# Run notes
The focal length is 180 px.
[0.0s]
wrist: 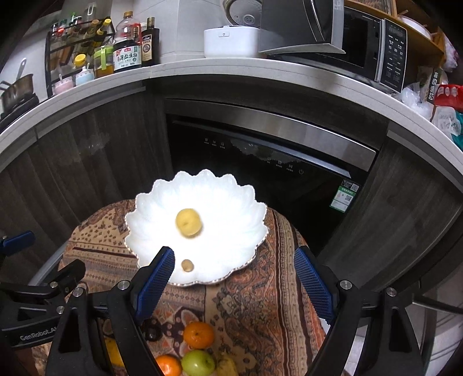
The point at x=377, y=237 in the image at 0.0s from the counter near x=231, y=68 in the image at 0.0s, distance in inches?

21.4 inches

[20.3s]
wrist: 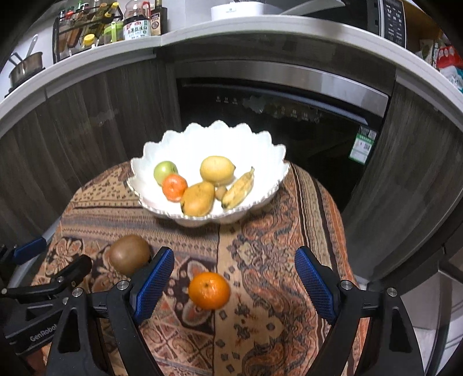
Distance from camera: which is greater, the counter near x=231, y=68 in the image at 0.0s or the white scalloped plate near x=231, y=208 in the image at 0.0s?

the white scalloped plate

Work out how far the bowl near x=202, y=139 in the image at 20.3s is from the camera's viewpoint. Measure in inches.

15.5 inches

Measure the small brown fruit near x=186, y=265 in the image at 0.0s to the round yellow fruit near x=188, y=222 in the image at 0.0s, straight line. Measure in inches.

3.4 inches

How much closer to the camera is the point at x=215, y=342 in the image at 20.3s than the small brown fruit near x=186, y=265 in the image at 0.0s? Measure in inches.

5.2 inches

